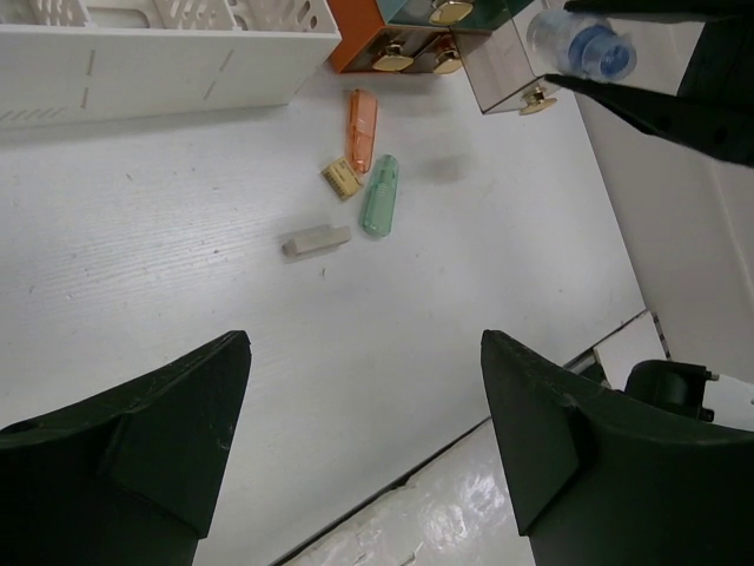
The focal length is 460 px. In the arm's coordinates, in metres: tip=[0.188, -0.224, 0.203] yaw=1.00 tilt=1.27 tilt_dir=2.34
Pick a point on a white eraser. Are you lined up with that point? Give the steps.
White eraser: at (318, 238)
Where the gripper would land, going straight down: (193, 387)
Error right in the image ≈ 0.078 m
Error up in the image ≈ 0.119 m
Image right, in the arm's axes = (cos(yaw), sin(yaw)) = (cos(1.00), sin(1.00)) = (0.540, 0.841)
Image up, in the arm's axes = (-sin(yaw), cos(yaw)) = (-0.841, 0.540)
Move = error right * image right + error up * image up = 0.078 * (0.540, 0.841) + 0.119 * (-0.841, 0.540) = (-0.058, 0.130) m
New position = tip + move = (0.188, -0.224) + (-0.058, 0.130) = (0.130, -0.094) m
Length of the move = sqrt((-0.058)^2 + 0.130^2) = 0.142 m
Lined up (within 0.02 m)? 0.142 >= 0.02, so no
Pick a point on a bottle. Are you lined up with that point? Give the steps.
Bottle: at (580, 44)
Where the gripper would land, going straight down: (193, 387)
Error right in the image ≈ 0.116 m
Error up in the image ≈ 0.166 m
Image right, in the arm's axes = (cos(yaw), sin(yaw)) = (cos(1.00), sin(1.00)) = (0.540, 0.841)
Image up, in the arm's axes = (-sin(yaw), cos(yaw)) = (-0.841, 0.540)
Move = error right * image right + error up * image up = 0.116 * (0.540, 0.841) + 0.166 * (-0.841, 0.540) = (-0.077, 0.187) m
New position = tip + move = (0.188, -0.224) + (-0.077, 0.187) = (0.111, -0.037) m
Length of the move = sqrt((-0.077)^2 + 0.187^2) = 0.202 m
Lined up (within 0.02 m)? 0.202 >= 0.02, so no
